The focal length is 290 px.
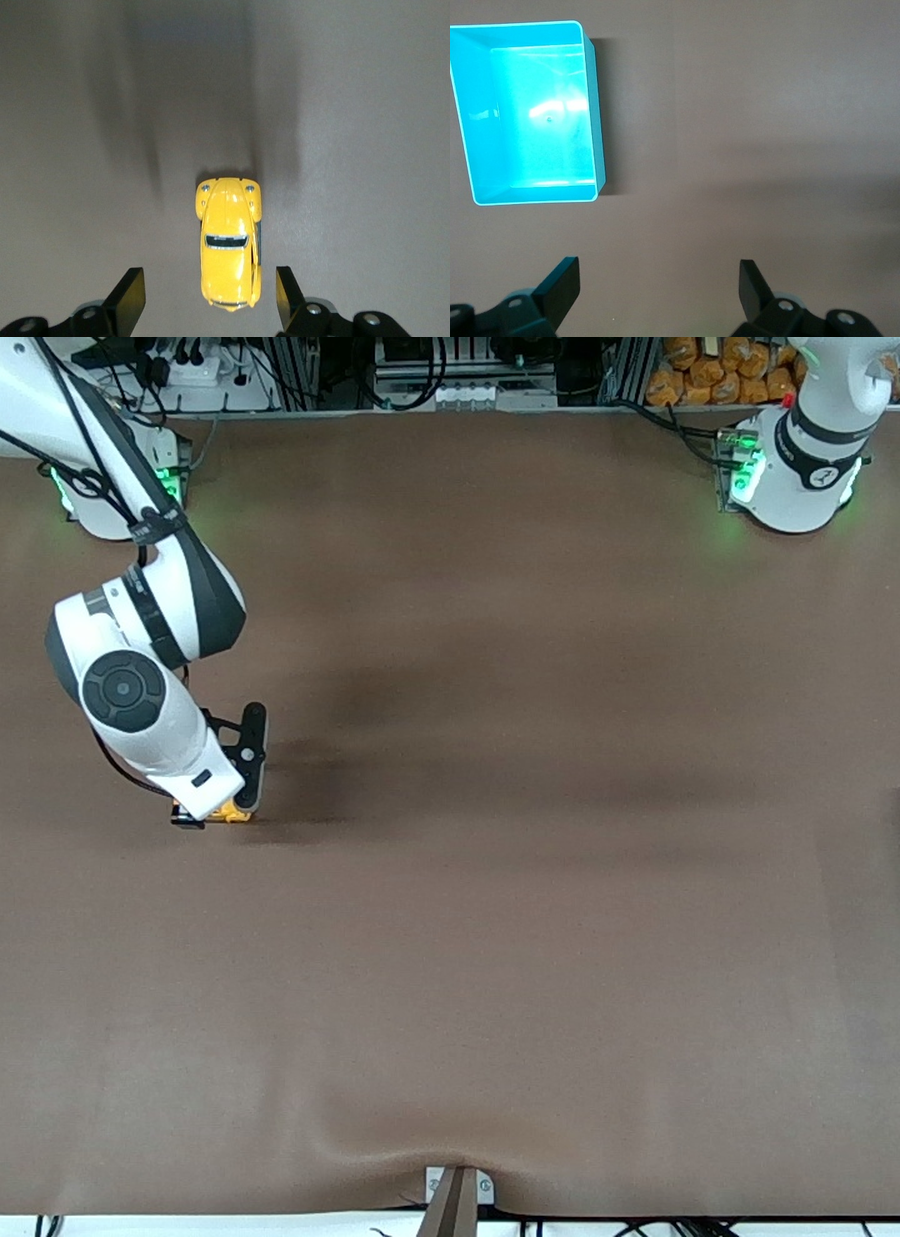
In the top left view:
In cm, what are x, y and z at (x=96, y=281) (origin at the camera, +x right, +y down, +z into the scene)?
(-11.1, 9.8, 25.0)

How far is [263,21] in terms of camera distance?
0.185 meters

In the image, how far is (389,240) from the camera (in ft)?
0.685

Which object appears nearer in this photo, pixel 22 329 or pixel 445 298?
pixel 22 329

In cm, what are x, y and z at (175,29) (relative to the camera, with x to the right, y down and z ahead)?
(-3.3, -9.2, 19.3)

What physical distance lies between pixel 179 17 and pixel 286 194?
0.141 metres

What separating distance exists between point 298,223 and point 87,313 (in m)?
0.151

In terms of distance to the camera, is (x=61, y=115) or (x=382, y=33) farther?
(x=61, y=115)

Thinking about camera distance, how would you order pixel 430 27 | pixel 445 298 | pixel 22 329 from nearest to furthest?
pixel 22 329 < pixel 430 27 < pixel 445 298

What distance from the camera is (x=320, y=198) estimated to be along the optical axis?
20.8cm

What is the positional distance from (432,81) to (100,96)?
224 millimetres

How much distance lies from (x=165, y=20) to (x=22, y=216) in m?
0.197

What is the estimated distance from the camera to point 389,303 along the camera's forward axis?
22.1cm

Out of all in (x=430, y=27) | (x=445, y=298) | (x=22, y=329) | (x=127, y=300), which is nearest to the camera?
(x=22, y=329)

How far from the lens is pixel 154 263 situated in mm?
239

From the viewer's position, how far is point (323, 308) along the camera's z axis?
0.109m

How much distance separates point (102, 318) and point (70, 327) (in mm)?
11

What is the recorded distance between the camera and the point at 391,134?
0.628ft

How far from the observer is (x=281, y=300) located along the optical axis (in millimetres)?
136

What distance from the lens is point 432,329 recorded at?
0.221m

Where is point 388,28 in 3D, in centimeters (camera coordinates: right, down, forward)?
(10.1, -8.7, 17.7)

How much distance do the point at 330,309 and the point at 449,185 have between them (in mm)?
147

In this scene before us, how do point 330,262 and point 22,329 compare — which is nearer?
point 22,329
